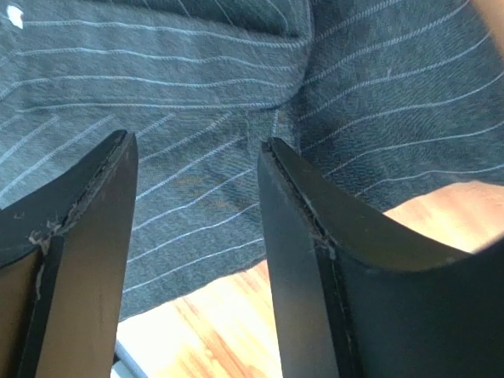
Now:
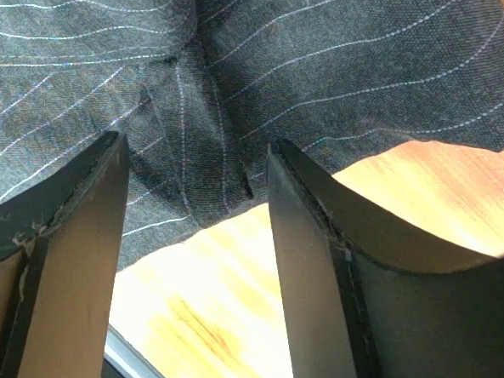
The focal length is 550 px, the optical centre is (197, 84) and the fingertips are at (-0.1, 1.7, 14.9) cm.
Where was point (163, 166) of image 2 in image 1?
[250, 192]
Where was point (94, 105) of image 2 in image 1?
[198, 141]
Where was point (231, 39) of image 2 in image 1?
[320, 99]
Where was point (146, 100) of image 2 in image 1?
[243, 138]
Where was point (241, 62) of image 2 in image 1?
[326, 117]
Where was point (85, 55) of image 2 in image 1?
[209, 100]
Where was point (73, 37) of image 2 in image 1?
[207, 85]
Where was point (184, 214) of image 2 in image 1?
[262, 235]
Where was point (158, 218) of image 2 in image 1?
[241, 240]
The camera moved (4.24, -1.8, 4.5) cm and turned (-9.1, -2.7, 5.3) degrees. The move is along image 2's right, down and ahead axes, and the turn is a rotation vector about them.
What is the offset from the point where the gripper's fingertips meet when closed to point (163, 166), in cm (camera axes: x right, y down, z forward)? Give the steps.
In image 1: (250, 192)
Lens distortion: small
Corrected for the turn = (250, 192) rotated by (9.1, 2.7, -5.3) degrees = (281, 97)
Shift in x = 281 − 163 = 118 px
Pixels from centre = 281 − 197 = 84 px
Depth = (focal length × move right − pixels from centre × move ahead) ÷ shift = (550 × 4.24 − 84 × 4.5) ÷ 118 = (2332 − 378) ÷ 118 = 1954 ÷ 118 = 16.6 cm
Right of the camera = (x − centre x) × depth ÷ focal length = (163 − 197) × 16.6 ÷ 550 = -1.0 cm
Down from the camera = (y − centre y) × depth ÷ focal length = (166 − 84) × 16.6 ÷ 550 = 2.5 cm
From the fingertips = (right, down, depth) − fingertips = (-1.0, 2.5, 16.6) − (-0.1, 1.7, 14.9) = (-0.9, 0.8, 1.7) cm
Between the fingers? maybe
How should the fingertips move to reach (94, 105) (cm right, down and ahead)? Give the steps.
In image 1: (198, 141)
Lens distortion: small
Corrected for the turn = (198, 141) rotated by (9.1, 2.7, -5.3) degrees = (225, 52)
Shift in x = 225 − 94 = 131 px
Pixels from centre = 225 − 197 = 28 px
Depth = (focal length × move right − pixels from centre × move ahead) ÷ shift = (550 × 4.24 − 28 × 4.5) ÷ 131 = (2332 − 126) ÷ 131 = 2206 ÷ 131 = 16.8 cm
Right of the camera = (x − centre x) × depth ÷ focal length = (94 − 197) × 16.8 ÷ 550 = -3.1 cm
Down from the camera = (y − centre y) × depth ÷ focal length = (105 − 84) × 16.8 ÷ 550 = 0.6 cm
From the fingertips = (right, down, depth) − fingertips = (-3.1, 0.6, 16.8) − (-0.1, 1.7, 14.9) = (-3.0, -1.1, 1.9) cm
Between the fingers? no
